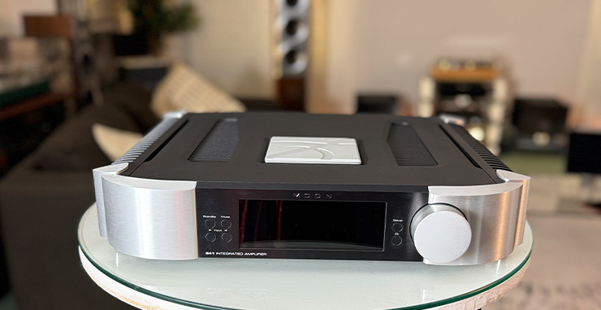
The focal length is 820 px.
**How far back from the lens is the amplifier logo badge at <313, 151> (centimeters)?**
99.0 centimeters.

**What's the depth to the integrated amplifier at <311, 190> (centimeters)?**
89.3 centimeters.

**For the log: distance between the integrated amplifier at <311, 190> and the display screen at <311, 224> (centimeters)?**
5.9 centimeters.

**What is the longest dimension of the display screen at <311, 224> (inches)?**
6.4 inches.

